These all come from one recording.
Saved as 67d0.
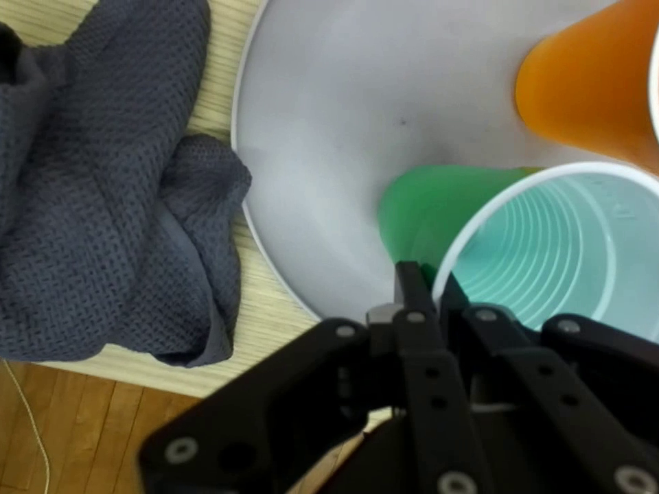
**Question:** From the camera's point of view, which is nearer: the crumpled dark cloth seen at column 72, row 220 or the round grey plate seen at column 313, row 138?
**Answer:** The crumpled dark cloth.

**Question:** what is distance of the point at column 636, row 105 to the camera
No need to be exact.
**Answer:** Somewhere near 175 millimetres.

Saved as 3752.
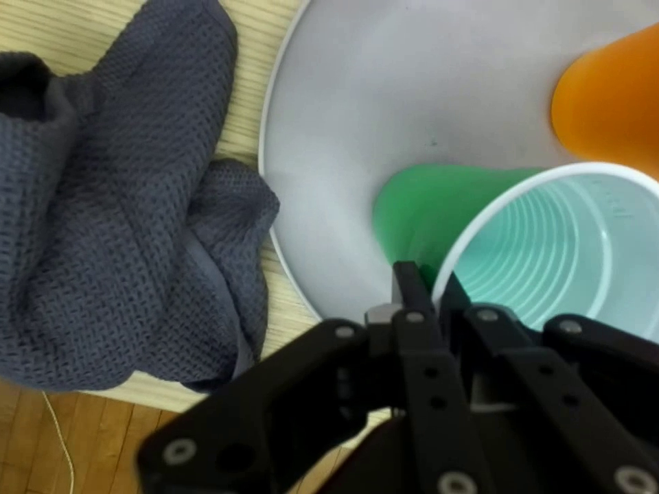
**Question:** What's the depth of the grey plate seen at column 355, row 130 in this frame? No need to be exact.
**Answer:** Somewhere near 255 millimetres.

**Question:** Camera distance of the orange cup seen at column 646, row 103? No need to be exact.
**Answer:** The orange cup seen at column 646, row 103 sits about 186 millimetres away.

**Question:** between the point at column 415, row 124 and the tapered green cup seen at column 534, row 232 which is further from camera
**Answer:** I'd go with the point at column 415, row 124.

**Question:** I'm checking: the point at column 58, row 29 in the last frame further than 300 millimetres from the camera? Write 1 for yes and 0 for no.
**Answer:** 0

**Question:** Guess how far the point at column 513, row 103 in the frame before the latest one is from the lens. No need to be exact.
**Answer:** I'd estimate 274 millimetres.

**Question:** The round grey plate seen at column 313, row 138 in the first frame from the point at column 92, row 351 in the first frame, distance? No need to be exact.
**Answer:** Roughly 157 millimetres.

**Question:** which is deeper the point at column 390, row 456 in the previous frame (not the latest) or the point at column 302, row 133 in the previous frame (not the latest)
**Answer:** The more distant is the point at column 302, row 133 in the previous frame (not the latest).

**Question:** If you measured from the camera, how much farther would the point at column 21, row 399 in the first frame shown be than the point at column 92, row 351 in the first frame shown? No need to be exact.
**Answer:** 1065 millimetres more distance.

